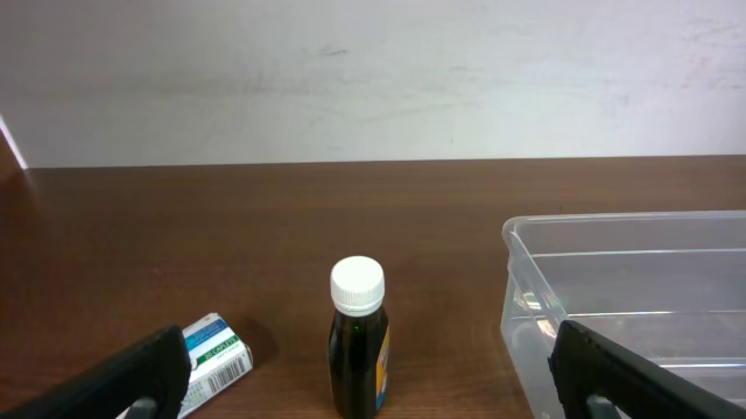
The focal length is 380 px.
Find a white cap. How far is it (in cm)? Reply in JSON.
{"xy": [356, 271], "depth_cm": 21.5}
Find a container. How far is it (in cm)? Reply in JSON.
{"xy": [638, 274], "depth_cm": 30.9}
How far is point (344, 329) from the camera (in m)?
0.21
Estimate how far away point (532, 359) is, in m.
0.29
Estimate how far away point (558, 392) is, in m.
0.09
